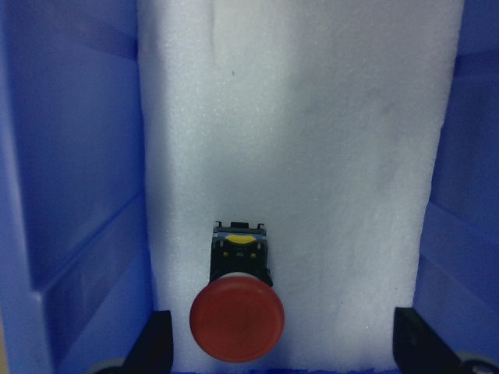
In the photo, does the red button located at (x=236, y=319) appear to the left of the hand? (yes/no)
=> yes
